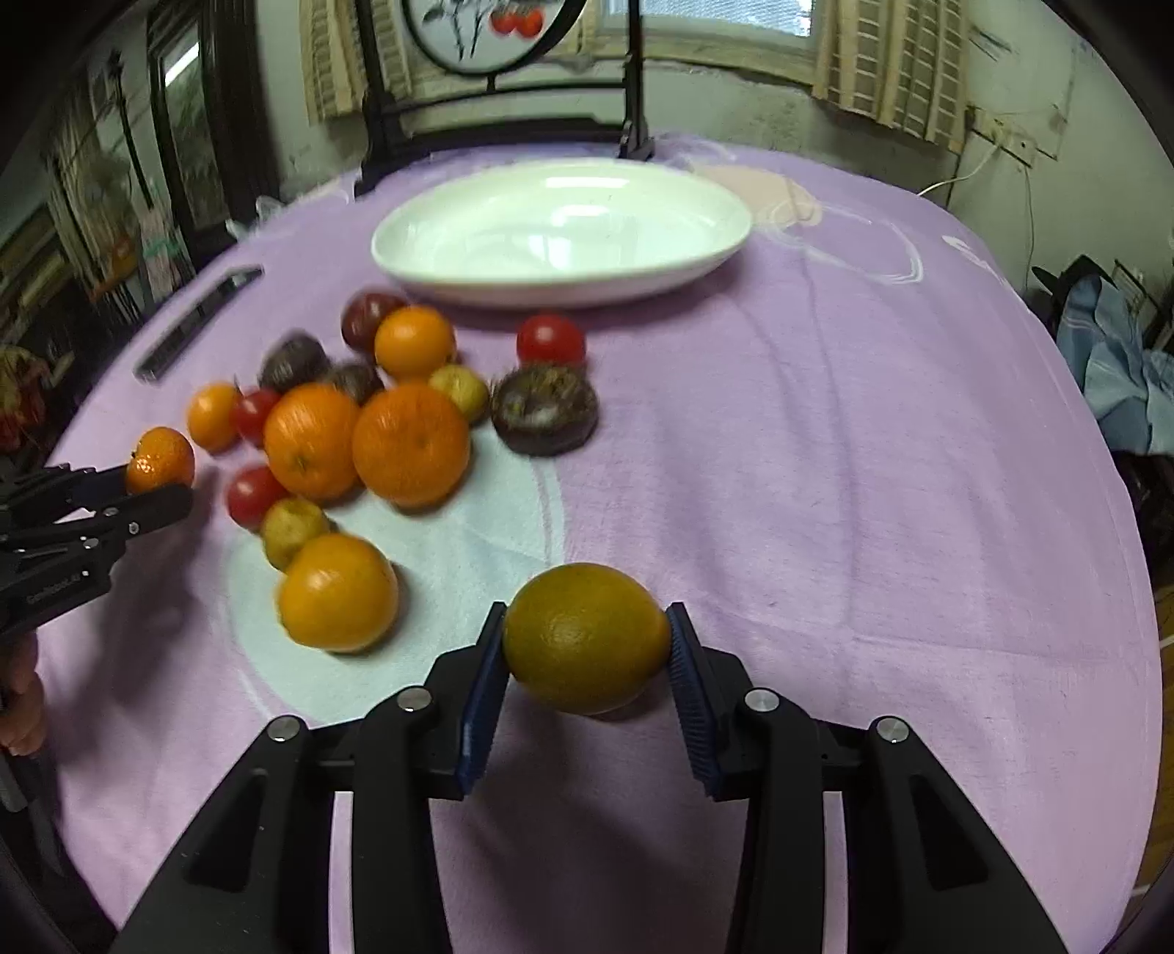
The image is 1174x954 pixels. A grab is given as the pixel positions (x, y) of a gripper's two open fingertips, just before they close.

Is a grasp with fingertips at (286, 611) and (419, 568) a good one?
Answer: Yes

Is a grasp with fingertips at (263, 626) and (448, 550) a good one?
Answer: Yes

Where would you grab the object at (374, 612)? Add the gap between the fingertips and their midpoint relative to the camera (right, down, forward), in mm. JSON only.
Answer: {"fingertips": [[303, 682], [398, 531]], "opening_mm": 64, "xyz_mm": [-81, 35, 133]}

